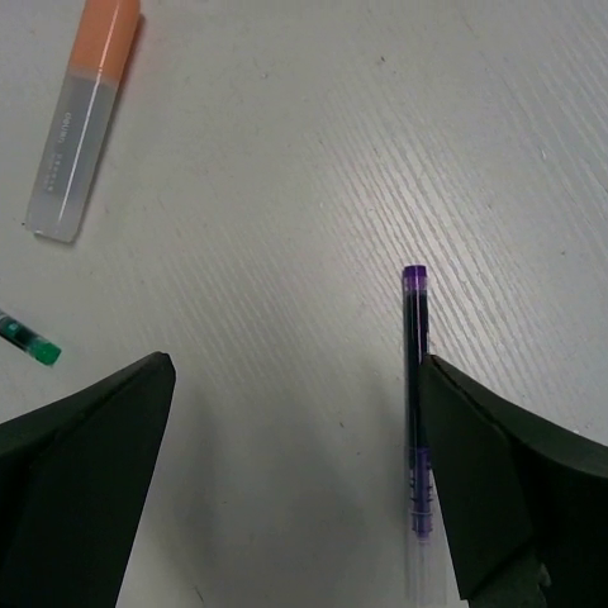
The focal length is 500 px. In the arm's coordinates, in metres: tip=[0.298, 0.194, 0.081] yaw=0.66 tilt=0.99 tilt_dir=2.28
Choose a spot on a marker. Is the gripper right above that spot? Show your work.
Marker: at (108, 24)
Going straight down, the gripper lands at: (313, 365)
Gap right in the picture ≈ -0.092 m
Gap up in the picture ≈ 0.150 m
Picture right, in the arm's axes = (cos(yaw), sin(yaw)) = (cos(0.66), sin(0.66)) = (0.790, 0.613)
Picture up, in the arm's axes = (-sin(yaw), cos(yaw)) = (-0.613, 0.790)
Move = gap right × picture right + gap up × picture up = -0.092 × (0.790, 0.613) + 0.150 × (-0.613, 0.790) = (-0.165, 0.062) m
Target = tip + move = (0.298, 0.194) + (-0.165, 0.062) = (0.133, 0.256) m
Distance to move = √((-0.165)² + 0.062²) = 0.176 m
Lined up (within 0.02 m)? 0.176 ≥ 0.02, so no
